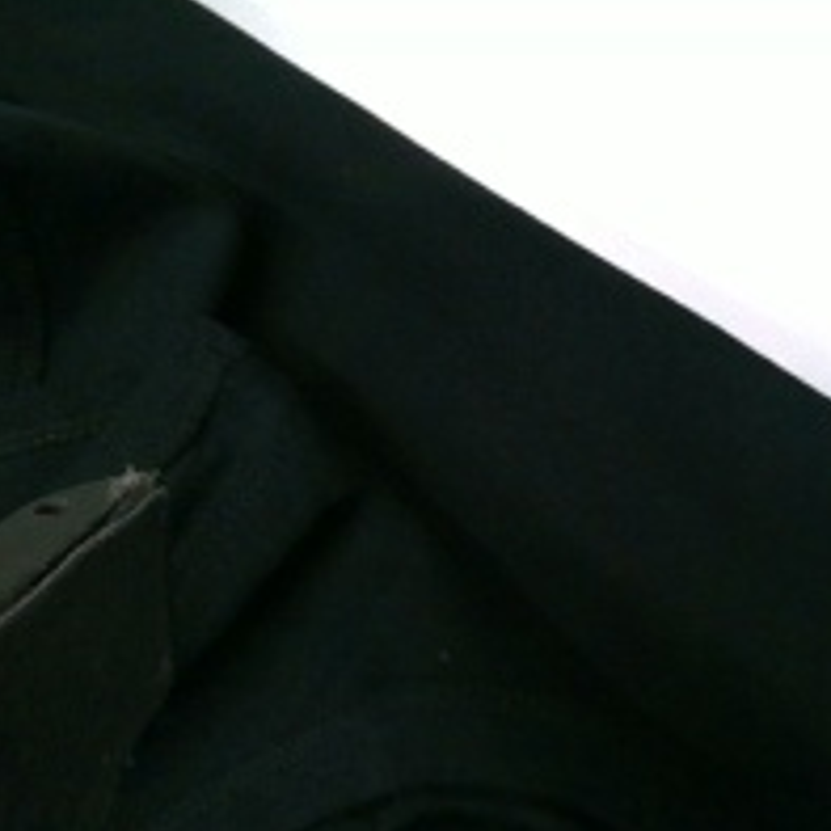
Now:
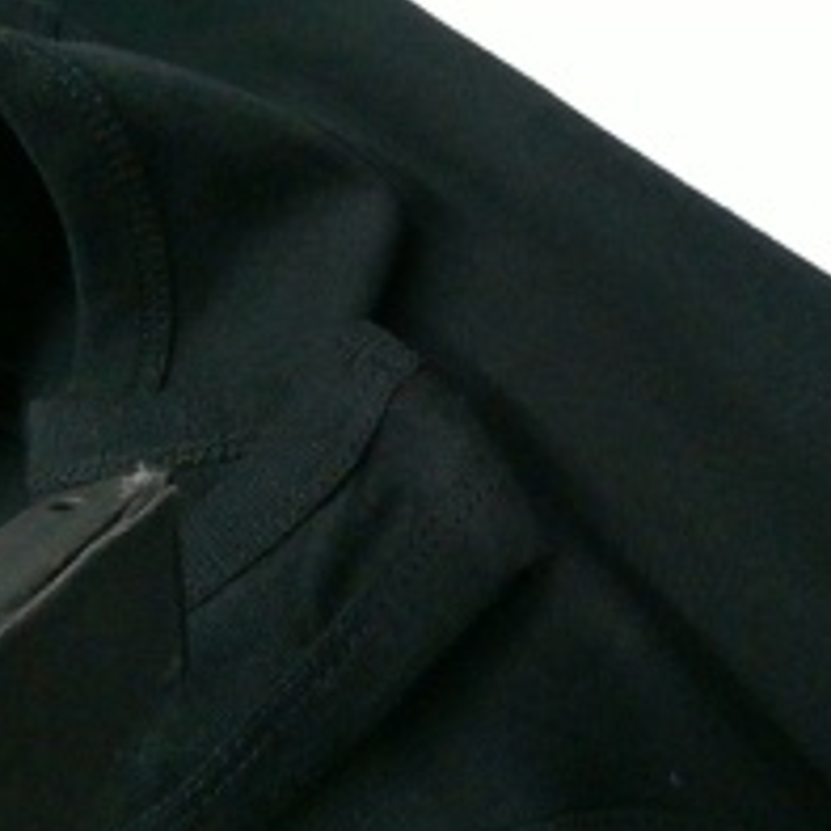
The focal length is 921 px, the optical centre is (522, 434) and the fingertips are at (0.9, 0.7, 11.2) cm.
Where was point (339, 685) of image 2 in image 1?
[182, 610]
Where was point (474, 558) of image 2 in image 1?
[290, 500]
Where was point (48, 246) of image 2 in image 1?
out of view
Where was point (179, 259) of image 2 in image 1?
[47, 274]
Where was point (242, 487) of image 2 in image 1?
[101, 458]
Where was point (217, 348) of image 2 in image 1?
[83, 348]
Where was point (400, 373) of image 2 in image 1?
[228, 357]
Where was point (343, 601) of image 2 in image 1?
[181, 540]
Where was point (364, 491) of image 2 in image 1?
[202, 453]
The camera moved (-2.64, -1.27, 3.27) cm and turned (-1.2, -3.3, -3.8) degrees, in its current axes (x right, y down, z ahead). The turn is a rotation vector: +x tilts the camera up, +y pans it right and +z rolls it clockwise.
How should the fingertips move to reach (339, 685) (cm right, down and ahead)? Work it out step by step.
Match in image 1: (182, 610)
Lens distortion: small
With the camera's turn undone = (182, 610) rotated by (1.2, 3.3, 3.8) degrees = (232, 566)
Disparity in y = 566 - 685 = -119 px
Pixels from centre = 566 - 434 = 132 px
Depth = (focal length * move down - pixels from centre * move ahead) / disparity = (921 * (-1.27) - 132 * 3.27) / (-119) = (-1169.67 - 431.64) / (-119) = -1601.31 / (-119) = 13.5 cm
Right of the camera = (x - centre x) * depth / focal length = (339 - 522) * 13.5 / 921 = -2.7 cm
Down from the camera = (y - centre y) * depth / focal length = (685 - 434) * 13.5 / 921 = 3.7 cm
Offset = (right, down, depth) - fingertips = (-2.7, 3.7, 13.5) - (0.9, 0.7, 11.2) = (-3.6, 3.0, 2.3) cm
Between the fingers? no
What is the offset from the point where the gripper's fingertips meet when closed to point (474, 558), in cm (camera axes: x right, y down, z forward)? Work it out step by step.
Match in image 1: (290, 500)
Lens distortion: small
With the camera's turn undone = (290, 500) rotated by (1.2, 3.3, 3.8) degrees = (343, 466)
Disparity in x = 343 - 474 = -131 px
Pixels from centre = 343 - 522 = -179 px
Depth = (focal length * move right - pixels from centre * move ahead) / disparity = (921 * (-2.64) - (-179) * 3.27) / (-131) = (-2431.44 - (-585.33)) / (-131) = -1846.11 / (-131) = 14.1 cm
Right of the camera = (x - centre x) * depth / focal length = (474 - 522) * 14.1 / 921 = -0.7 cm
Down from the camera = (y - centre y) * depth / focal length = (558 - 434) * 14.1 / 921 = 1.9 cm
Offset = (right, down, depth) - fingertips = (-0.7, 1.9, 14.1) - (0.9, 0.7, 11.2) = (-1.6, 1.2, 2.9) cm
Between the fingers? no
